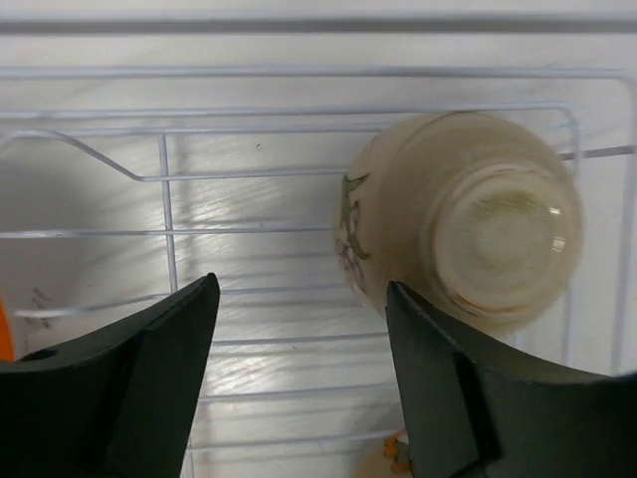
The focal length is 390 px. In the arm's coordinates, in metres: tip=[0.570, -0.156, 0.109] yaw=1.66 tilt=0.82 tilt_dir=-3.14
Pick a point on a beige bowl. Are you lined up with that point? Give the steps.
Beige bowl: at (461, 209)
Spot straight below the gripper: (296, 262)
Error right in the image ≈ 0.060 m
Error up in the image ≈ 0.030 m
Image right, in the arm's axes = (cos(yaw), sin(yaw)) = (cos(1.66), sin(1.66)) = (-0.089, 0.996)
Image up, in the arm's axes = (-sin(yaw), cos(yaw)) = (-0.996, -0.089)
Move = error right · image right + error up · image up = 0.060 · (-0.089, 0.996) + 0.030 · (-0.996, -0.089) = (-0.035, 0.057) m
Target = tip + move = (0.570, -0.156) + (-0.035, 0.057) = (0.535, -0.099) m
Distance to move = √((-0.035)² + 0.057²) = 0.067 m
Lined up (within 0.02 m)? 0.067 ≥ 0.02, so no
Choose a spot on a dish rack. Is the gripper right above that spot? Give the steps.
Dish rack: at (293, 398)
Spot straight below the gripper: (296, 262)
Error right in the image ≈ -0.002 m
Error up in the image ≈ -0.087 m
Image right, in the arm's axes = (cos(yaw), sin(yaw)) = (cos(1.66), sin(1.66)) = (-0.089, 0.996)
Image up, in the arm's axes = (-sin(yaw), cos(yaw)) = (-0.996, -0.089)
Move = error right · image right + error up · image up = -0.002 · (-0.089, 0.996) + (-0.087) · (-0.996, -0.089) = (0.087, 0.006) m
Target = tip + move = (0.570, -0.156) + (0.087, 0.006) = (0.657, -0.150) m
Distance to move = √(0.087² + 0.006²) = 0.087 m
Lined up (within 0.02 m)? 0.087 ≥ 0.02, so no
